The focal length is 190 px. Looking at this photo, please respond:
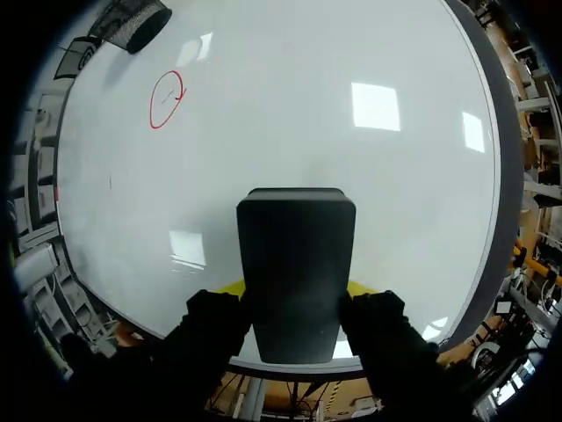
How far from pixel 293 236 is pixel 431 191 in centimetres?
12.1

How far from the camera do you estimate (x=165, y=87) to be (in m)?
0.114

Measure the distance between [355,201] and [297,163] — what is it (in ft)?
0.157

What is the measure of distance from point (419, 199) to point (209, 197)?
16.3 centimetres

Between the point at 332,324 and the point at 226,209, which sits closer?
the point at 332,324

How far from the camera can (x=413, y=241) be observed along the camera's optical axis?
0.127 metres

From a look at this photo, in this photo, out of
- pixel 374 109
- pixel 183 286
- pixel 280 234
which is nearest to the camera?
pixel 280 234

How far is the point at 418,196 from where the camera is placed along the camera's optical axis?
0.119m

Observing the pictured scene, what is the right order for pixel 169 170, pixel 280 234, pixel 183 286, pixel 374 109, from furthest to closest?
pixel 183 286
pixel 169 170
pixel 374 109
pixel 280 234

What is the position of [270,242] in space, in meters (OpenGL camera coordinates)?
(-0.009, -0.013, -0.076)

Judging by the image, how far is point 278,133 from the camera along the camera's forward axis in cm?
11.9

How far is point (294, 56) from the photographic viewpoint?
10.4 cm

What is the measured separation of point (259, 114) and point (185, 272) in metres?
0.153

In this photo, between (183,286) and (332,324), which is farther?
(183,286)

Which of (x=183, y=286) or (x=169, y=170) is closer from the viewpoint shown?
(x=169, y=170)

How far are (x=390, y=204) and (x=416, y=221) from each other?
0.030m

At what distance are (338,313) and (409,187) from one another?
0.102 meters

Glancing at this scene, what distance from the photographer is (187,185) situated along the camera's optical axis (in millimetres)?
132

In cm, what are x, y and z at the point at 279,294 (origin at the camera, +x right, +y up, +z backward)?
(-0.6, -3.9, -8.1)

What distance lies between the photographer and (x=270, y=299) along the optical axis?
0.269ft

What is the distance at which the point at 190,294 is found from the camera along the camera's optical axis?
15.6 centimetres

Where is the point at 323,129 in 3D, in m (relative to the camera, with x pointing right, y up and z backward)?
(0.021, 0.055, -0.116)

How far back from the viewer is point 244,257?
0.078m
